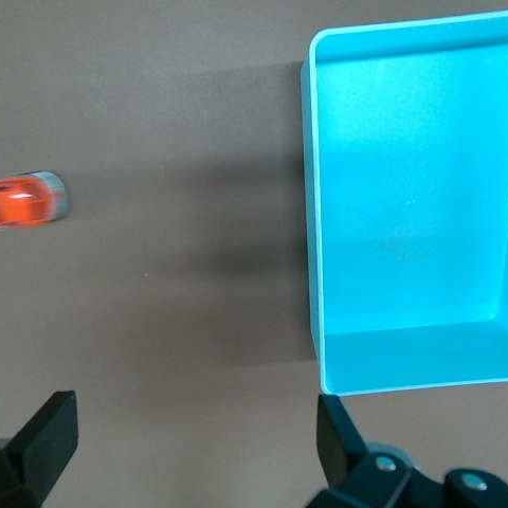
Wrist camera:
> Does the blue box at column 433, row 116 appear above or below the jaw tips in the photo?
The blue box at column 433, row 116 appears above the jaw tips in the photo.
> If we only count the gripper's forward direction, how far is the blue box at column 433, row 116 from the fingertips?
26.4 centimetres along the approach axis.
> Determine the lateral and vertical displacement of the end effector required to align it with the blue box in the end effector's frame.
You'd go 22.0 centimetres to the right and 17.0 centimetres up.
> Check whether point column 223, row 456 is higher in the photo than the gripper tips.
No.
